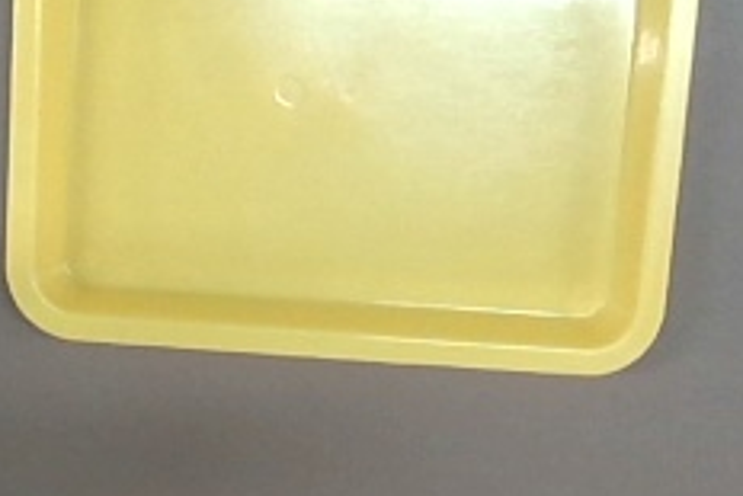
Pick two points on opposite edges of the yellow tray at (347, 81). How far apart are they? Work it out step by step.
Actual size ≈ 33.3 cm
Edge pixels: (13, 65), (684, 112)
Size in the image = √((684 - 13)² + (112 - 65)²) = 673 px
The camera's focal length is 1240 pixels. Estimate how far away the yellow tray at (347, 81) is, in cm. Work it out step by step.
Distance = focal length · actual size / size in the image = 1240 · 33.3 / 673 = 61.4 cm
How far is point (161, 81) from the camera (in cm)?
64.1
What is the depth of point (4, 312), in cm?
66.0
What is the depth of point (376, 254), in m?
0.65
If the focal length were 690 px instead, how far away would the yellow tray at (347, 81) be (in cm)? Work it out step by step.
Distance = focal length · actual size / size in the image = 690 · 33.3 / 673 = 34.1 cm
